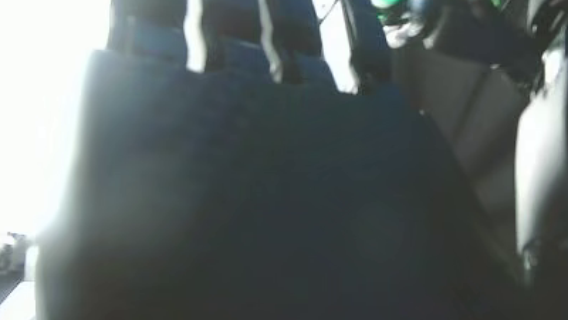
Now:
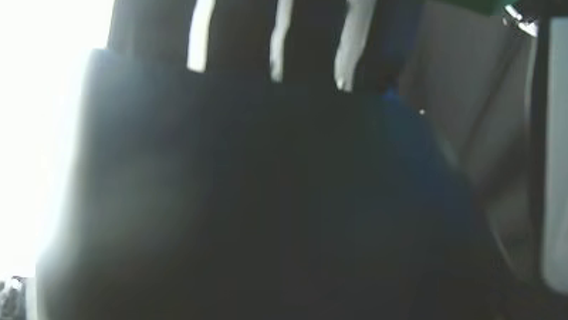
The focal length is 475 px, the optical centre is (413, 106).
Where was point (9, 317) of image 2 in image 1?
[4, 272]
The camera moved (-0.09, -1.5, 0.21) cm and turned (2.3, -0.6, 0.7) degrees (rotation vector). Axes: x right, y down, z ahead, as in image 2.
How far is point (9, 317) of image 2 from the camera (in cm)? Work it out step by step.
Same point in image 1: (4, 272)
Lens distortion: too large to triangulate
Depth ≈ 34.0 cm
